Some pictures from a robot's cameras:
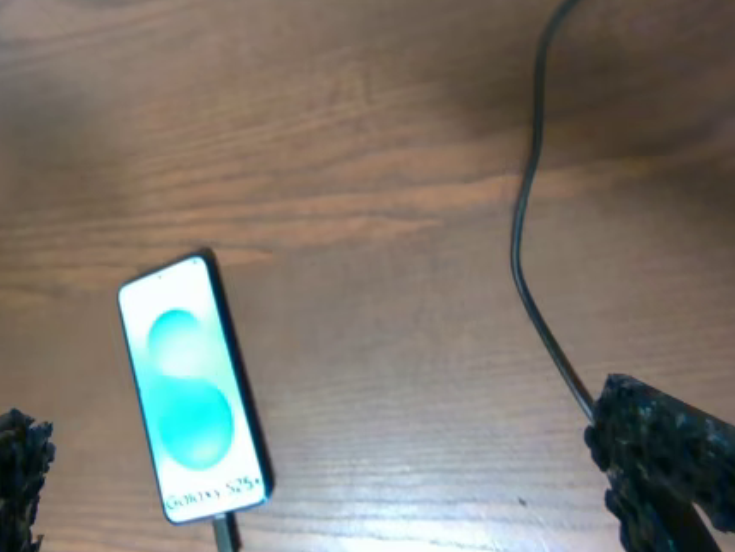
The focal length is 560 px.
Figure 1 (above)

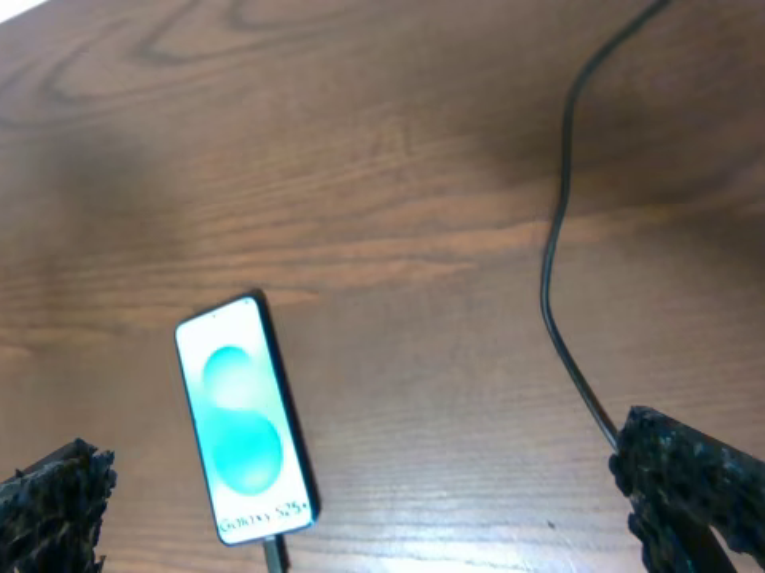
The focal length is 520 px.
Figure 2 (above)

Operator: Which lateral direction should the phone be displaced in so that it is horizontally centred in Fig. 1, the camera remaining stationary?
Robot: right
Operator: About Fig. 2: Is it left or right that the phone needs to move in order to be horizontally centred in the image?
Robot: right
